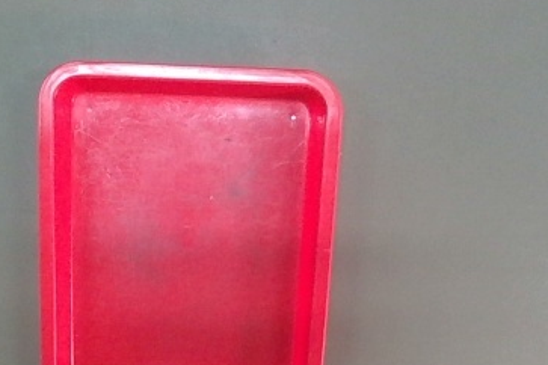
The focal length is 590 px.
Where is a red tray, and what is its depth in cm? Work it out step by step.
Pixel: (187, 181)
Edges: (41, 240), (331, 250)
Span in the image = sqrt((331 - 41)^2 + (250 - 240)^2) = 290 px
Physical span: about 26.2 cm
Distance = focal length * physical span / span in the image = 590 * 26.2 / 290 = 53.3 cm
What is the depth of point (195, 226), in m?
0.552
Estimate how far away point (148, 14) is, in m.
0.520
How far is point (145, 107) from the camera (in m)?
0.533
